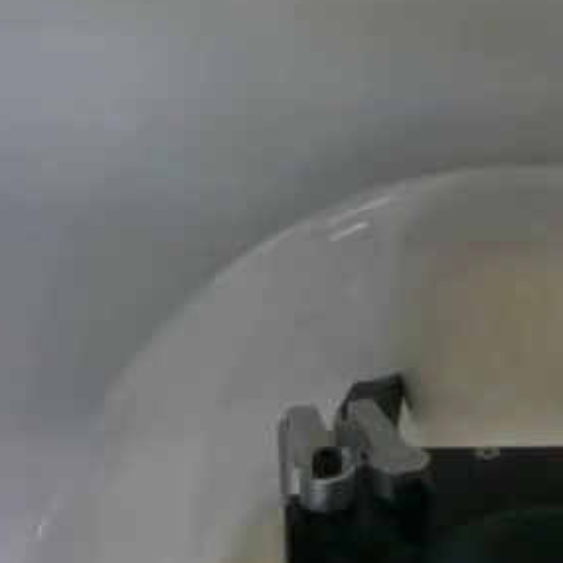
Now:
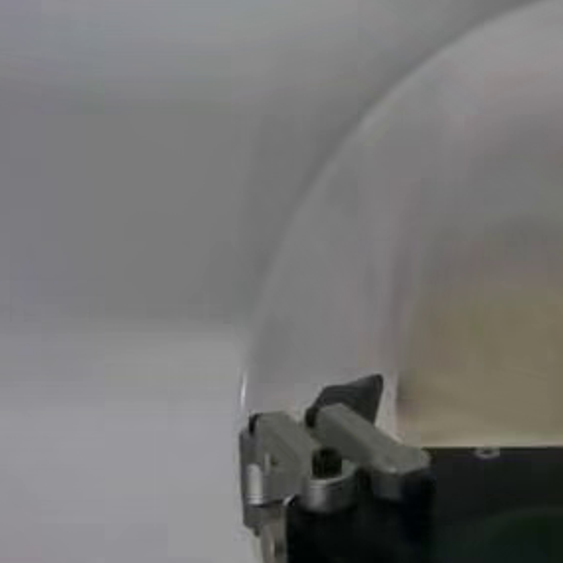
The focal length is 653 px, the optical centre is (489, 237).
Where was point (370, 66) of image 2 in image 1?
[153, 279]
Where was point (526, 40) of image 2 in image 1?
[303, 251]
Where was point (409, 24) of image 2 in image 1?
[192, 231]
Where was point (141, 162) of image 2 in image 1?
out of view
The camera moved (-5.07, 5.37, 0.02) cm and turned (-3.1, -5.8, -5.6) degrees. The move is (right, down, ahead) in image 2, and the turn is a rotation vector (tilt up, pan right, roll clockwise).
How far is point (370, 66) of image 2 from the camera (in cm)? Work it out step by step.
Same point in image 1: (153, 279)
Lens distortion: small
With the camera's turn undone = (153, 279) rotated by (3.1, 5.8, 5.6) degrees = (232, 214)
Disparity in y = 214 - 66 = 148 px
Pixels from centre = 214 - 237 = -23 px
Depth = (focal length * move down - pixels from centre * move ahead) / disparity = (653 * 5.37 - (-23) * 0.02) / 148 = (3506.61 - (-0.46)) / 148 = 3507.07 / 148 = 23.7 cm
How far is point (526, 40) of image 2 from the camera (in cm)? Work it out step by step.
Same point in image 1: (303, 251)
Lens distortion: small
With the camera's turn undone = (303, 251) rotated by (3.1, 5.8, 5.6) degrees = (374, 201)
Disparity in y = 201 - 40 = 161 px
Pixels from centre = 201 - 237 = -36 px
Depth = (focal length * move down - pixels from centre * move ahead) / disparity = (653 * 5.37 - (-36) * 0.02) / 161 = (3506.61 - (-0.72)) / 161 = 3507.33 / 161 = 21.8 cm
